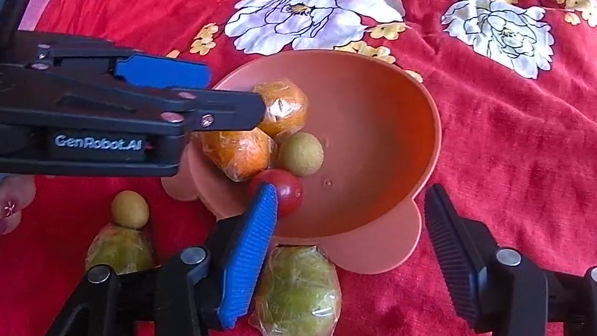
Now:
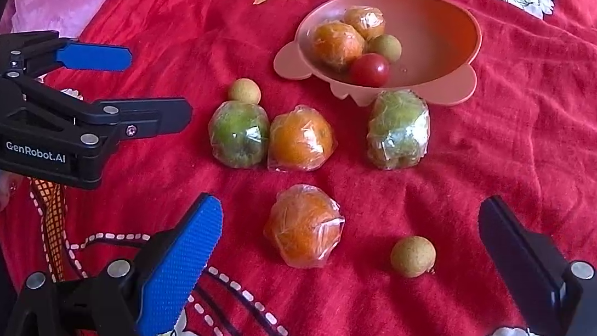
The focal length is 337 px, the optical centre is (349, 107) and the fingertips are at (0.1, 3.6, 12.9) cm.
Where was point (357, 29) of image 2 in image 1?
[261, 125]
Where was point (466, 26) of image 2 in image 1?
[421, 113]
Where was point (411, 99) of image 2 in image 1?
[314, 268]
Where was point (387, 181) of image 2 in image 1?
out of view
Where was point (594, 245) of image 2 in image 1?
out of view
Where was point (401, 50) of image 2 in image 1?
[323, 156]
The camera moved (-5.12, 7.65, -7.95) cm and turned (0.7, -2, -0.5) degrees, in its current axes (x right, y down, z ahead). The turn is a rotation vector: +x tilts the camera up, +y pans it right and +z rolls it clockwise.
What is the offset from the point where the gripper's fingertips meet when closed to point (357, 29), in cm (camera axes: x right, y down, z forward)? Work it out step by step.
Same point in image 1: (261, 125)
Lens distortion: small
Without the rotation = (261, 125) rotated by (-0.7, 2, 0.5) degrees = (273, 128)
Parallax in y = 128 - 29 = 99 px
Pixels from centre = 128 - 107 = 21 px
Depth = (focal length * move down - pixels from centre * move ahead) / parallax = (337 * 7.65 - 21 * (-7.95)) / 99 = (2578.05 - (-166.95)) / 99 = 2745 / 99 = 27.7 cm
Right of the camera ≈ 0.6 cm
Down from the camera ≈ -6.6 cm
Offset = (right, down, depth) - fingertips = (0.6, -6.6, 27.7) - (0.1, 3.6, 12.9) = (0.5, -10.2, 14.8) cm
Between the fingers? no
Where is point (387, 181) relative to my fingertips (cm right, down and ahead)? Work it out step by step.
Same point in image 1: out of view, so can't triangulate
Depth by eye ≈ 19.8 cm
Right of the camera = (x - centre x) * depth / focal length = (387 - 349) * 19.8 / 337 = 2.2 cm
Down from the camera = (y - centre y) * depth / focal length = (181 - 107) * 19.8 / 337 = 4.3 cm
Offset = (right, down, depth) - fingertips = (2.2, 4.3, 19.8) - (0.1, 3.6, 12.9) = (2.1, 0.7, 6.9) cm
Between the fingers? no
